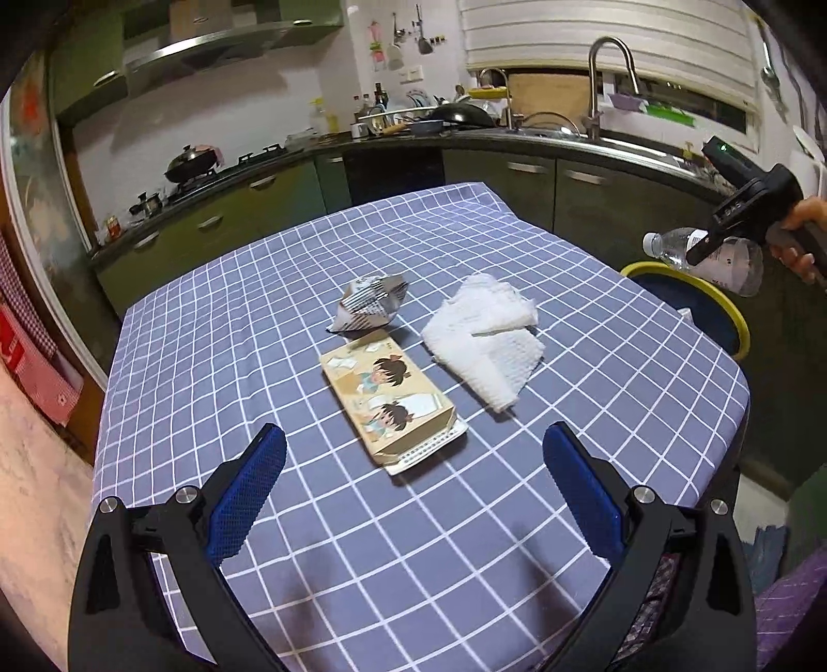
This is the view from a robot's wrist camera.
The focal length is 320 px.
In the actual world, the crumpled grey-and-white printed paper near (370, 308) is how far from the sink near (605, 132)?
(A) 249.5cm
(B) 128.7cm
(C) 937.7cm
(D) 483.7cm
(B)
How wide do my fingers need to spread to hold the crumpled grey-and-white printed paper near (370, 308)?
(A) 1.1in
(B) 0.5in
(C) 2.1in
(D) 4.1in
(C)
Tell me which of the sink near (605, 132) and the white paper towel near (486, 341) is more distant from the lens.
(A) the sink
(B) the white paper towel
(A)
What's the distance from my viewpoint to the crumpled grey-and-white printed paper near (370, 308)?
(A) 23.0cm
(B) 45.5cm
(A)
